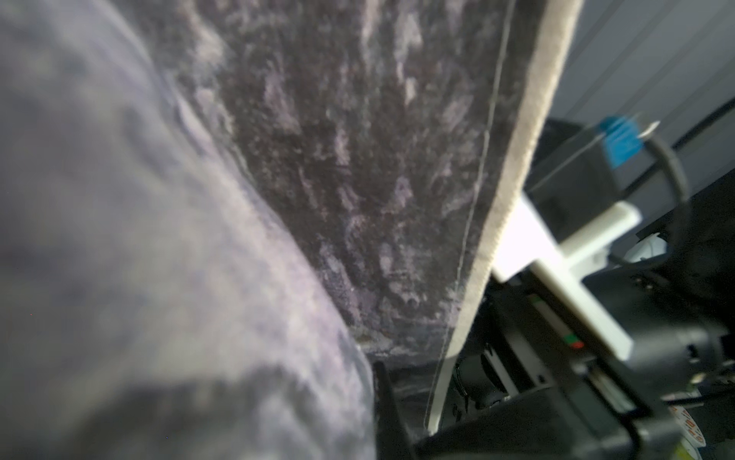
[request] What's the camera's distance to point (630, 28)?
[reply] Approx. 0.370 meters
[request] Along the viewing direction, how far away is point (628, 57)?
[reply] Approx. 0.383 meters
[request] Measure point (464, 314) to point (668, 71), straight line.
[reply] Approx. 0.545 meters
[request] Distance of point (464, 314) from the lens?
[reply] Approx. 0.097 meters
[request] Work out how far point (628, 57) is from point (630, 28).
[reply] Approx. 0.035 meters
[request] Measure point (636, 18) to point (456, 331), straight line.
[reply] Approx. 0.535 meters
